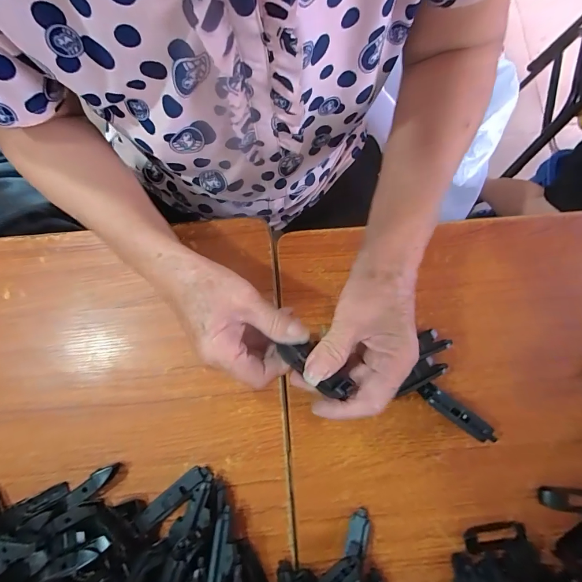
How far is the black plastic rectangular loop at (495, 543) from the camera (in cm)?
29.1
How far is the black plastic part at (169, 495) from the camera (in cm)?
29.4
